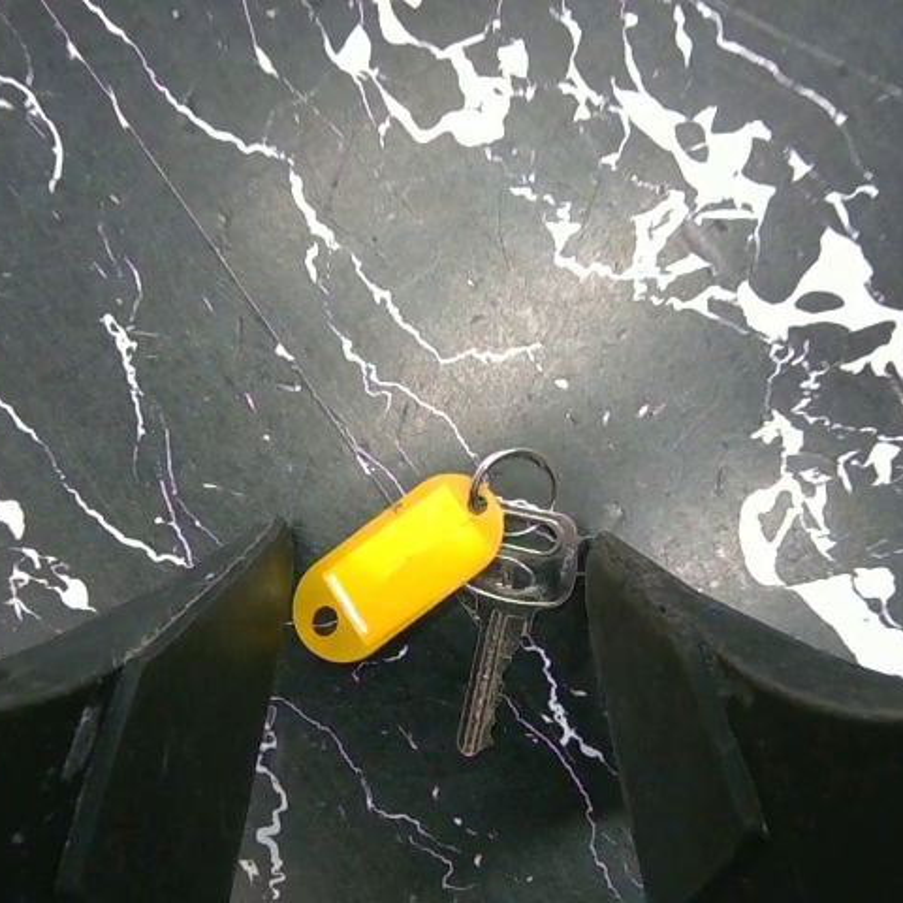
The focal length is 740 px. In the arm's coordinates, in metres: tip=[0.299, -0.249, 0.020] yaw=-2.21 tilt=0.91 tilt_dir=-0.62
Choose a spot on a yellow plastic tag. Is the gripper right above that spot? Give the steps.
Yellow plastic tag: pixel (397, 563)
Where the gripper would land: (434, 549)
Offset right in the image: about -0.007 m
Offset up in the image: about -0.003 m
Image right, in the arm's axes = (cos(yaw), sin(yaw)) = (cos(-2.21), sin(-2.21)) = (-0.597, -0.803)
Image up, in the arm's axes = (-sin(yaw), cos(yaw)) = (0.803, -0.597)
Move = offset right * image right + offset up * image up = -0.007 * (-0.597, -0.803) + (-0.003) * (0.803, -0.597) = (0.002, 0.007) m
New position = tip + move = (0.299, -0.249) + (0.002, 0.007) = (0.301, -0.242) m
Distance to move = sqrt(0.002^2 + 0.007^2) = 0.007 m
Lined up (within 0.02 m)? 0.007 < 0.02, so yes
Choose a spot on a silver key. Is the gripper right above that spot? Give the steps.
Silver key: pixel (495, 661)
Where the gripper would land: (434, 549)
Offset right in the image: about 0.012 m
Offset up in the image: about -0.023 m
Image right, in the arm's axes = (cos(yaw), sin(yaw)) = (cos(-2.21), sin(-2.21)) = (-0.597, -0.803)
Image up, in the arm's axes = (-sin(yaw), cos(yaw)) = (0.803, -0.597)
Move = offset right * image right + offset up * image up = 0.012 * (-0.597, -0.803) + (-0.023) * (0.803, -0.597) = (-0.026, 0.004) m
New position = tip + move = (0.299, -0.249) + (-0.026, 0.004) = (0.273, -0.245) m
Distance to move = sqrt((-0.026)^2 + 0.004^2) = 0.026 m
Lined up (within 0.02 m)? 0.026 >= 0.02, so no
